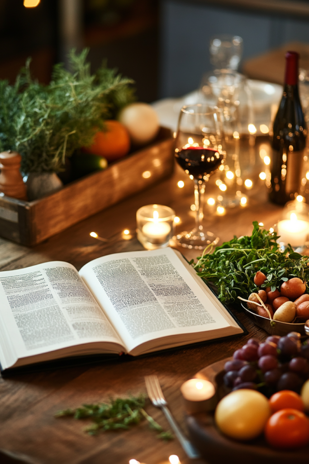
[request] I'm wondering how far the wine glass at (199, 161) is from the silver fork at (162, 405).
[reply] approximately 40.0 cm
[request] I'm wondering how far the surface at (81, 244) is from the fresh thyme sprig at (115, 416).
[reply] approximately 37.0 cm
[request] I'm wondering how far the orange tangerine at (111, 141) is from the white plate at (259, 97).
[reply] approximately 41.8 cm
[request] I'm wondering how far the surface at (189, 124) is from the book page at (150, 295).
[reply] approximately 28.2 cm
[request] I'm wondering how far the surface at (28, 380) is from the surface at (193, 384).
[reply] approximately 19.2 cm
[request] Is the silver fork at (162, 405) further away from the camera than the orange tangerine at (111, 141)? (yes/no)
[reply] no
